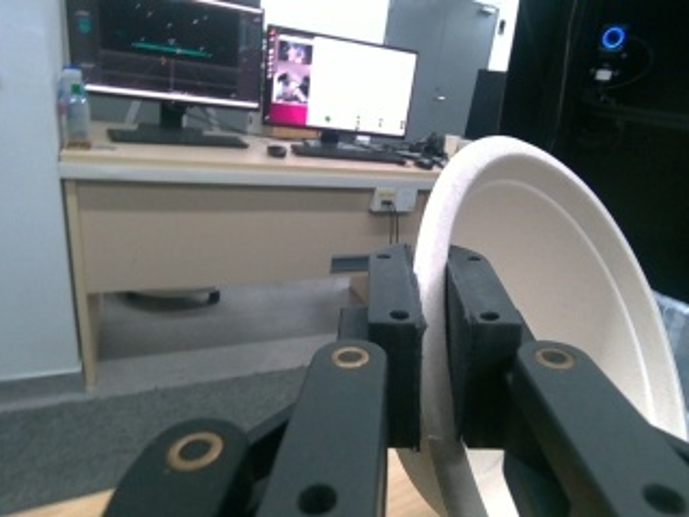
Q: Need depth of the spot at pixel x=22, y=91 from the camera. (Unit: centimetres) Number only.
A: 118.4
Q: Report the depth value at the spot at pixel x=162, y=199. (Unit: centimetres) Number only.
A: 142.0
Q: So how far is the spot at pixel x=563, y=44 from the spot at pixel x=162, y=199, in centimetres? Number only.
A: 126.4
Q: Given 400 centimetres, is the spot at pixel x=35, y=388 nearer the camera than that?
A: yes
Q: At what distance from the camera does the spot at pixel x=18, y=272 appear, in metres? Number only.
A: 1.333
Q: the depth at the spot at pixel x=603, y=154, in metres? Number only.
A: 1.448
